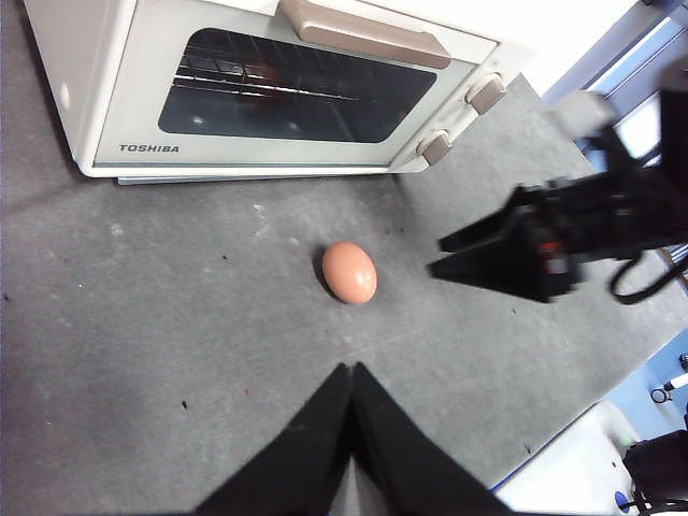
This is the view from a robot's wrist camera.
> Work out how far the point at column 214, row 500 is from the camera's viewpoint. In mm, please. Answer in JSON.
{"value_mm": 70}
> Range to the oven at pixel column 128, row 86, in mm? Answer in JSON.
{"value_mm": 285}
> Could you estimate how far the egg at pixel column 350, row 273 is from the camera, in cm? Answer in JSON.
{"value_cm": 42.1}
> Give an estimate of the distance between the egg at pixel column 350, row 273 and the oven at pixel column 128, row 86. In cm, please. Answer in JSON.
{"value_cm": 21.8}
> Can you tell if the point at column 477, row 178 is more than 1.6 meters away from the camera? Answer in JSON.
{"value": false}
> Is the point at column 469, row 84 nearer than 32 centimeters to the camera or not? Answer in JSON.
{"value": false}
